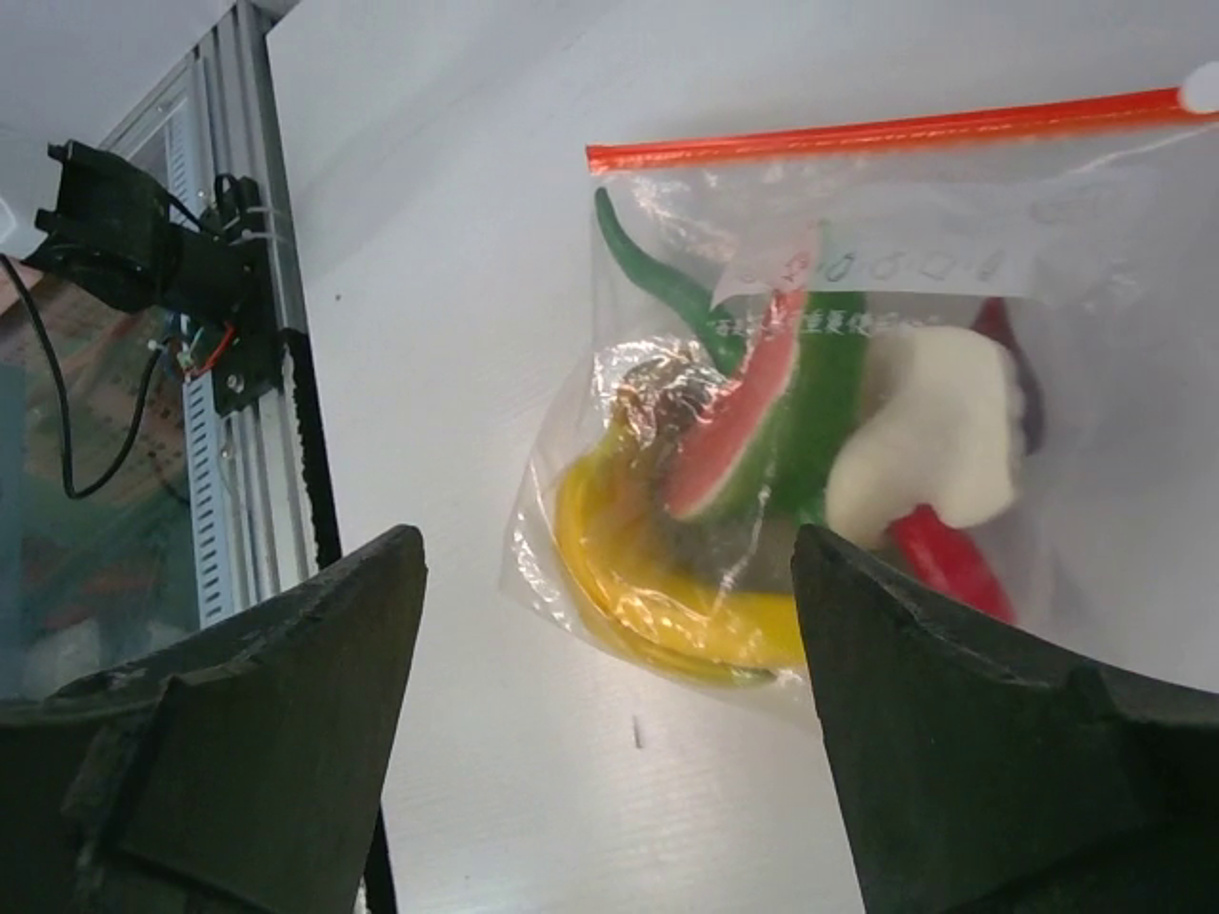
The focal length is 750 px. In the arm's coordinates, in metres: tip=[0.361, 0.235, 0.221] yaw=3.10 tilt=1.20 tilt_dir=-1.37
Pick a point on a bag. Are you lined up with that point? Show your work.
Bag: at (928, 334)
Where the gripper would land if it went straight down: (852, 591)
Error right in the picture ≈ 0.050 m
Error up in the picture ≈ 0.083 m
Picture right, in the arm's axes = (cos(yaw), sin(yaw)) = (cos(3.10), sin(3.10)) = (-0.999, 0.042)
Picture up, in the arm's axes = (-sin(yaw), cos(yaw)) = (-0.042, -0.999)
Move = error right × picture right + error up × picture up = 0.050 × (-0.999, 0.042) + 0.083 × (-0.042, -0.999) = (-0.053, -0.081) m
Target = tip + move = (0.361, 0.235) + (-0.053, -0.081) = (0.308, 0.154) m
Length of the move = √((-0.053)² + (-0.081)²) = 0.097 m
Lined up (within 0.02 m)? 0.097 ≥ 0.02, so no
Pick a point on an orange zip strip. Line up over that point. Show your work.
Orange zip strip: at (1139, 109)
Where the gripper would land if it went straight down: (852, 591)
Error right in the picture ≈ 0.122 m
Error up in the picture ≈ 0.151 m
Picture right, in the arm's axes = (cos(yaw), sin(yaw)) = (cos(3.10), sin(3.10)) = (-0.999, 0.042)
Picture up, in the arm's axes = (-sin(yaw), cos(yaw)) = (-0.042, -0.999)
Move = error right × picture right + error up × picture up = 0.122 × (-0.999, 0.042) + 0.151 × (-0.042, -0.999) = (-0.128, -0.146) m
Target = tip + move = (0.361, 0.235) + (-0.128, -0.146) = (0.233, 0.089) m
Length of the move = √((-0.128)² + (-0.146)²) = 0.194 m
Lined up before moving (within 0.02 m)? 0.194 ≥ 0.02, so no
